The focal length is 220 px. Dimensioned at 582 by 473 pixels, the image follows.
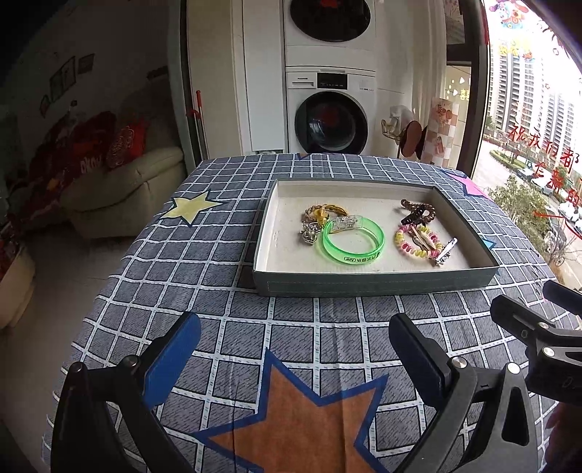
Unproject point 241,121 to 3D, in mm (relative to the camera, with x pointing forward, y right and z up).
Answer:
(1140, -303, 747)

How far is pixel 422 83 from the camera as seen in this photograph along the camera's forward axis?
988mm

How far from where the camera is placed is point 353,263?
0.806ft

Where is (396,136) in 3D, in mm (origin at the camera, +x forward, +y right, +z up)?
(1219, 671, 730)

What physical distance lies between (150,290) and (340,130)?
1361 millimetres

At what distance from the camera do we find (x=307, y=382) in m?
0.155

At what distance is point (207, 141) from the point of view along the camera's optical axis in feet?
3.579

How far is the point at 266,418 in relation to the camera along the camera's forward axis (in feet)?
0.432

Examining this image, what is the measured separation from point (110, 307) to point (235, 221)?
220 mm

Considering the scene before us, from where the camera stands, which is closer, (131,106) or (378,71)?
(378,71)

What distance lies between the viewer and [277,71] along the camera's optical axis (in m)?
1.100

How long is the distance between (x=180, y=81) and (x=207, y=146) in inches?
17.90

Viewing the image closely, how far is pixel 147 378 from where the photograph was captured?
56mm

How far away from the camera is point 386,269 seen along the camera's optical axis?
9.40 inches

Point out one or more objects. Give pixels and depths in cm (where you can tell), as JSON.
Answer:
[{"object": "shallow grey-green tray", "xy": [374, 281], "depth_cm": 20.0}, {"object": "brown coil hair tie", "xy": [430, 210]}, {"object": "gold band", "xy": [323, 211]}, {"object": "green bangle", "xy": [352, 242]}, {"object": "silver clip", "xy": [445, 251], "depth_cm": 24.5}, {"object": "small silver brooch", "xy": [310, 230], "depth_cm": 28.1}]

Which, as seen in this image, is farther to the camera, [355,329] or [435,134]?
[435,134]

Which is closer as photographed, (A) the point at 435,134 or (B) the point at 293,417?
(B) the point at 293,417

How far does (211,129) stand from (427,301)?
1260 mm
